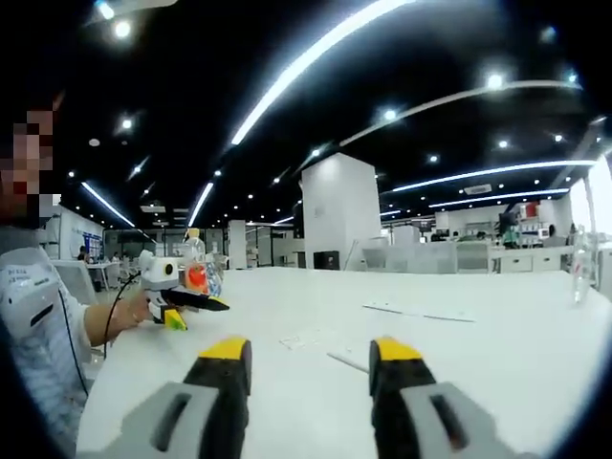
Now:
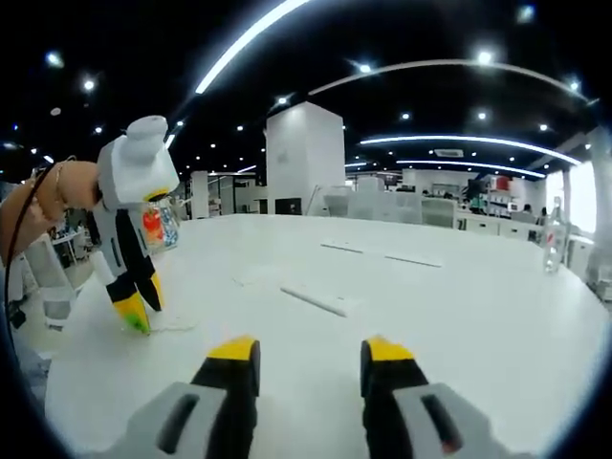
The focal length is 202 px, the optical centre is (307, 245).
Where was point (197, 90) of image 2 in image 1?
[233, 141]
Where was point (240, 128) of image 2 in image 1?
[277, 180]
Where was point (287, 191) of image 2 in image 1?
[325, 244]
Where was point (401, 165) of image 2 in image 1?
[433, 209]
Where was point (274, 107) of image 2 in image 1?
[309, 159]
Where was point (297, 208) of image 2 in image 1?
[335, 262]
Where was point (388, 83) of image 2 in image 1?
[413, 127]
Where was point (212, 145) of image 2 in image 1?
[250, 196]
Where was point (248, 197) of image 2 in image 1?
[285, 248]
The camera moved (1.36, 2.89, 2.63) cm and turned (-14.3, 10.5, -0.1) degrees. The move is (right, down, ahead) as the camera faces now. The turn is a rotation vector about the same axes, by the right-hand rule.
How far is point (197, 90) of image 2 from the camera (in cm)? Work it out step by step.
In image 1: (233, 141)
Lens distortion: too large to triangulate
Depth by eye ~ 175.9 cm
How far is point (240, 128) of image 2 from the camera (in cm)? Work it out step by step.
In image 1: (277, 180)
Lens distortion: too large to triangulate
Depth by eye ~ 372.6 cm
